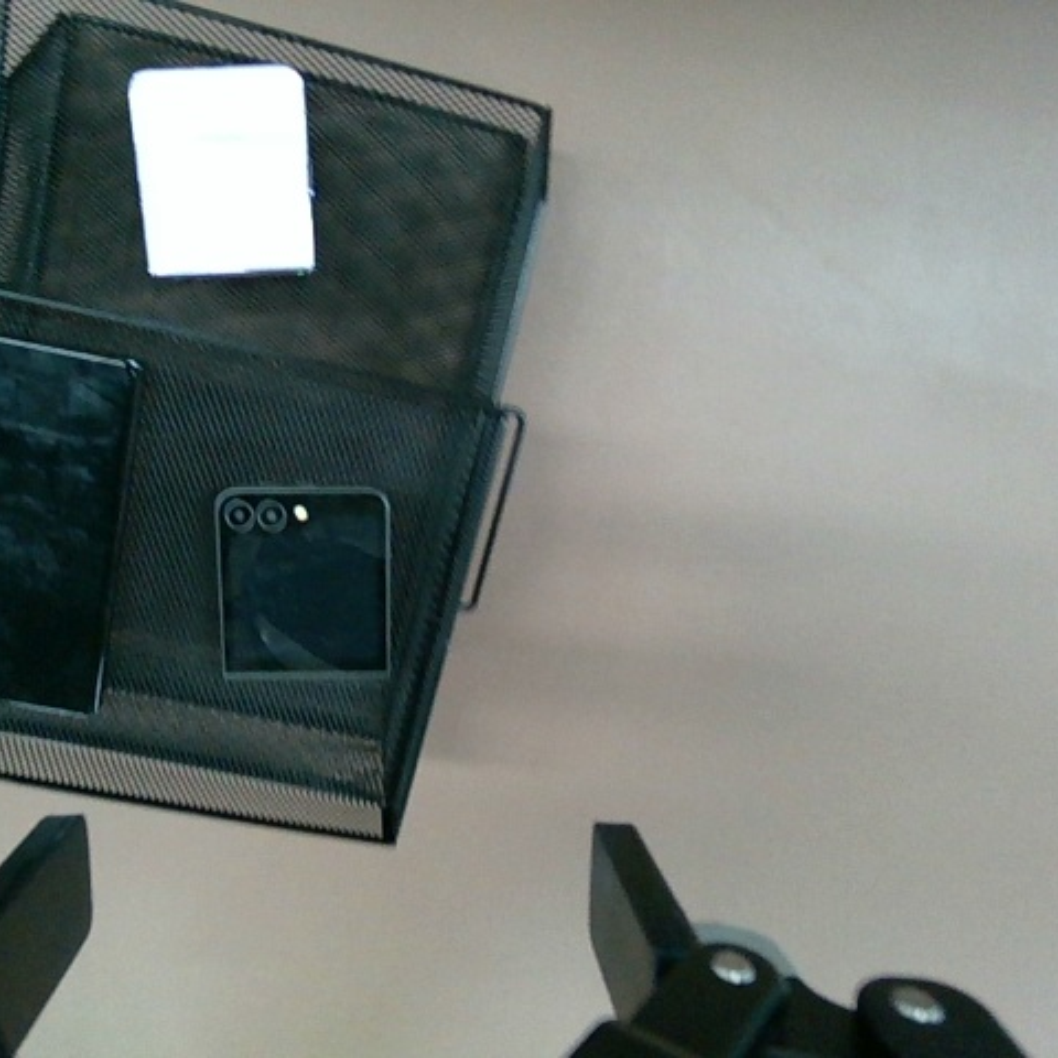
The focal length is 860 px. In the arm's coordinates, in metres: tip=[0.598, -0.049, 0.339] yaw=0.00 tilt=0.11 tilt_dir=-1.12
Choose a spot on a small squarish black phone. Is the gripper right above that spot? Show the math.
Small squarish black phone: pixel (303, 580)
Going straight down, the gripper lands at: (351, 577)
Error right in the image ≈ -0.020 m
Error up in the image ≈ -0.002 m
Image right, in the arm's axes = (cos(yaw), sin(yaw)) = (cos(0.00), sin(0.00)) = (1.000, 0.000)
Image up, in the arm's axes = (-sin(yaw), cos(yaw)) = (0.000, 1.000)
Move = error right · image right + error up · image up = -0.020 · (1.000, 0.000) + (-0.002) · (0.000, 1.000) = (-0.020, -0.002) m
Target = tip + move = (0.598, -0.049) + (-0.020, -0.002) = (0.578, -0.051) m
Length of the move = √((-0.020)² + (-0.002)²) = 0.02010 m
Lined up (within 0.02 m)? 0.02010 ≥ 0.02, so no
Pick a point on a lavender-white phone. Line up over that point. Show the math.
Lavender-white phone: pixel (223, 168)
Going straight down, the gripper lands at: (351, 577)
Error right in the image ≈ -0.057 m
Error up in the image ≈ 0.178 m
Image right, in the arm's axes = (cos(yaw), sin(yaw)) = (cos(0.00), sin(0.00)) = (1.000, 0.000)
Image up, in the arm's axes = (-sin(yaw), cos(yaw)) = (0.000, 1.000)
Move = error right · image right + error up · image up = -0.057 · (1.000, 0.000) + 0.178 · (0.000, 1.000) = (-0.057, 0.178) m
Target = tip + move = (0.598, -0.049) + (-0.057, 0.178) = (0.541, 0.129) m
Length of the move = √((-0.057)² + 0.178²) = 0.187 m
Lined up before moving (within 0.02 m)? 0.187 ≥ 0.02, so no
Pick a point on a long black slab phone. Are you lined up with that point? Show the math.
Long black slab phone: pixel (29, 525)
Going straight down, the gripper lands at: (351, 577)
Error right in the image ≈ -0.132 m
Error up in the image ≈ 0.022 m
Image right, in the arm's axes = (cos(yaw), sin(yaw)) = (cos(0.00), sin(0.00)) = (1.000, 0.000)
Image up, in the arm's axes = (-sin(yaw), cos(yaw)) = (0.000, 1.000)
Move = error right · image right + error up · image up = -0.132 · (1.000, 0.000) + 0.022 · (0.000, 1.000) = (-0.132, 0.022) m
Target = tip + move = (0.598, -0.049) + (-0.132, 0.022) = (0.466, -0.027) m
Length of the move = √((-0.132)² + 0.022²) = 0.134 m
Lined up (within 0.02 m)? 0.134 ≥ 0.02, so no
